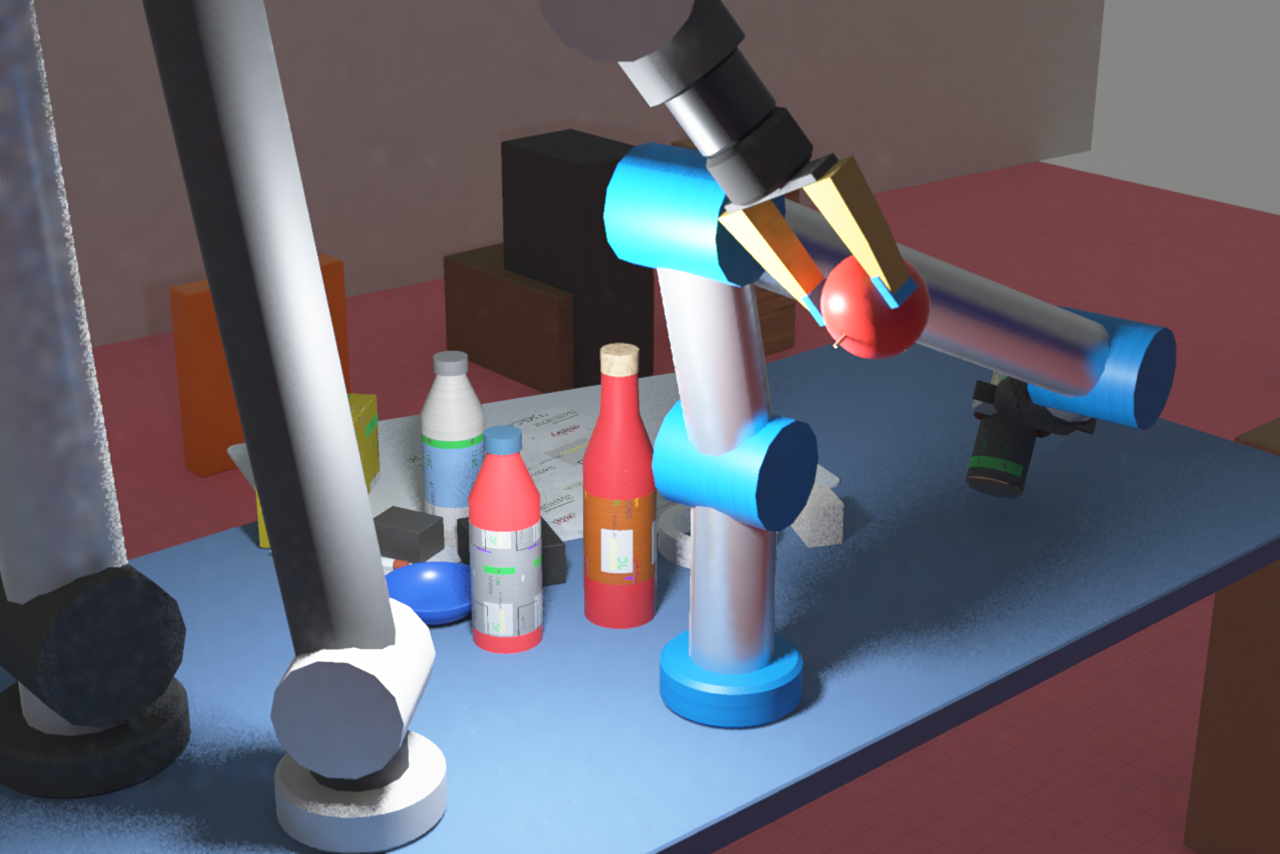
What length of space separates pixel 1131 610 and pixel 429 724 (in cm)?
59.8

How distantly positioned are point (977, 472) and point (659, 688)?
0.436 m

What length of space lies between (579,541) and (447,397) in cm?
18.1

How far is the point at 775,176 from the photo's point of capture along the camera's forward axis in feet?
3.528

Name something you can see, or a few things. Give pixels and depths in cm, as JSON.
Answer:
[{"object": "bottle", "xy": [505, 548], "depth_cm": 147.2}]

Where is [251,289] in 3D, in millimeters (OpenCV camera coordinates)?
(-232, -82, 1132)

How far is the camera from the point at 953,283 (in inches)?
53.79

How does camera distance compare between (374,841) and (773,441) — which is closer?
(374,841)

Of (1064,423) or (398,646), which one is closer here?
(398,646)

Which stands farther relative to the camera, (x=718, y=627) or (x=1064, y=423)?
(x=1064, y=423)

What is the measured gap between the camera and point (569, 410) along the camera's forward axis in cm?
199.9

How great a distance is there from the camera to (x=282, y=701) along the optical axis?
1.219 metres

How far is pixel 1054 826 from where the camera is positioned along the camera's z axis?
9.396 ft

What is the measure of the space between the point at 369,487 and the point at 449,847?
1.949ft

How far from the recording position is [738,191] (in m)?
1.087

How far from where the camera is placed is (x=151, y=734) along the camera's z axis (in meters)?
1.325

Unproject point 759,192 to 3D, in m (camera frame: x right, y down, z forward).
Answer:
(0.068, -0.134, 1.080)

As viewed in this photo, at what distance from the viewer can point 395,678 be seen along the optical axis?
4.007 ft
